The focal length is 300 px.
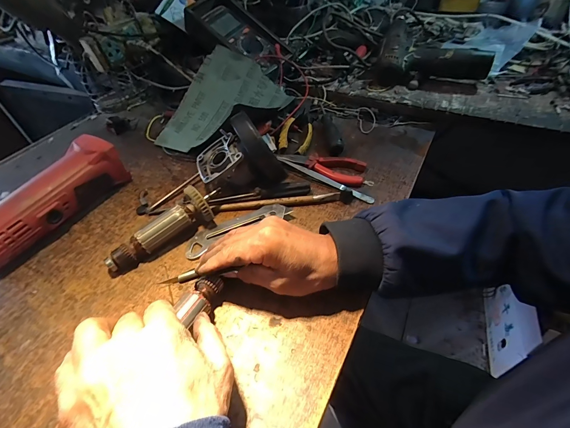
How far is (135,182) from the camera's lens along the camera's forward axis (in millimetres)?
447

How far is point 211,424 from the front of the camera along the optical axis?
182 mm

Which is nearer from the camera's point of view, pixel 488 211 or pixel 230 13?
pixel 488 211

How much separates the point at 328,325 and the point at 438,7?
0.931 meters

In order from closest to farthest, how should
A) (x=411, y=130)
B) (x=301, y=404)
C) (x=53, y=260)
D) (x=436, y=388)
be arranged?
(x=301, y=404) → (x=53, y=260) → (x=436, y=388) → (x=411, y=130)

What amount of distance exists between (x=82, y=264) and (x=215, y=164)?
200 millimetres

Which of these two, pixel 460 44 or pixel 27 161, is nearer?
pixel 27 161

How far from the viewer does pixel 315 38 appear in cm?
68.8

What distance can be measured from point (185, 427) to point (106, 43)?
22.97 inches

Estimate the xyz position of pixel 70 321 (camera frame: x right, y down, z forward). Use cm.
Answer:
(-21.8, 10.9, 30.1)

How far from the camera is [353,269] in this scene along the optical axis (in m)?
0.282

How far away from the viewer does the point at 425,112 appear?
526mm

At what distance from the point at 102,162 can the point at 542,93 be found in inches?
28.89

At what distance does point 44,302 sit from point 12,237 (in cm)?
8.4

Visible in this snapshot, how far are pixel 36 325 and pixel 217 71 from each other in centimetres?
47.2

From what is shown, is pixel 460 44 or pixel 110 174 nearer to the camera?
pixel 110 174

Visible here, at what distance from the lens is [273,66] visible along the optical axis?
585 mm

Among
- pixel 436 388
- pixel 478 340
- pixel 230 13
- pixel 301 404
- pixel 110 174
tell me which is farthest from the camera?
pixel 478 340

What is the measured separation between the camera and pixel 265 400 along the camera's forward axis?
25.2 centimetres

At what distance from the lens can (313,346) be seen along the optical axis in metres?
0.282

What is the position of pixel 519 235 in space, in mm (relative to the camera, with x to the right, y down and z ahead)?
(243, 22, 306)

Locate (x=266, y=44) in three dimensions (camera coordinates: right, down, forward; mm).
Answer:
(-38, -351, 613)

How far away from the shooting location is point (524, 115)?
48.6cm
